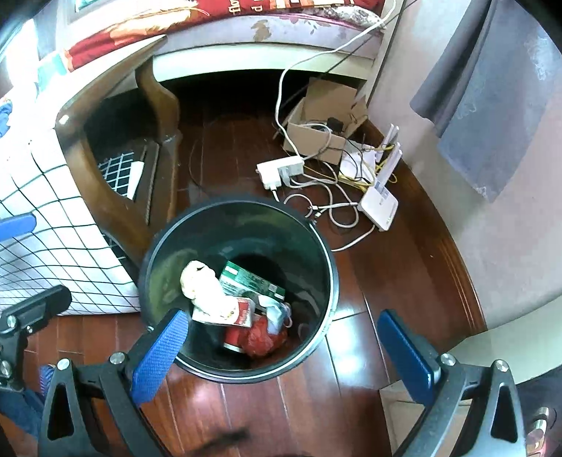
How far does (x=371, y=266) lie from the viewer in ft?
1.805

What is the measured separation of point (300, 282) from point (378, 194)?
41.1 cm

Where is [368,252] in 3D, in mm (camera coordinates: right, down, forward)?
(234, 61, 571)

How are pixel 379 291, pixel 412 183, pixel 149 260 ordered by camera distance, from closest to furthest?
1. pixel 149 260
2. pixel 379 291
3. pixel 412 183

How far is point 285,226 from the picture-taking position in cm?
32.5

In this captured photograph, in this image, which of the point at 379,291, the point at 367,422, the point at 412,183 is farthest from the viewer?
the point at 412,183

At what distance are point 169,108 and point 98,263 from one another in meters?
0.533

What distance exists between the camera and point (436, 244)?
0.586 meters

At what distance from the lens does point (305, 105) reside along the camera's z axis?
31.76 inches

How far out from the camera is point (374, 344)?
438 mm

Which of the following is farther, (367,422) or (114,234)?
(367,422)

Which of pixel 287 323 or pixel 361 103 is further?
pixel 361 103

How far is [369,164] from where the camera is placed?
0.725m

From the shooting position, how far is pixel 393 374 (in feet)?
1.296

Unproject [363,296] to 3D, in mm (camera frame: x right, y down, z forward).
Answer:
(201, 163, 503)

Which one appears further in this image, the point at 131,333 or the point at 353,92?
the point at 353,92

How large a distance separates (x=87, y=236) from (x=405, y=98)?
910mm

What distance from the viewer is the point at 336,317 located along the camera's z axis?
470mm

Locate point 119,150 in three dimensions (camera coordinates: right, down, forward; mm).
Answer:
(-549, -279, 592)

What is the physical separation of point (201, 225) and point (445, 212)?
0.674 meters

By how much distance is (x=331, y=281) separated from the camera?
253 mm

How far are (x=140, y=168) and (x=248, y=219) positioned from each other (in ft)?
1.453

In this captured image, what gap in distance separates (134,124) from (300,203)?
62.6 centimetres
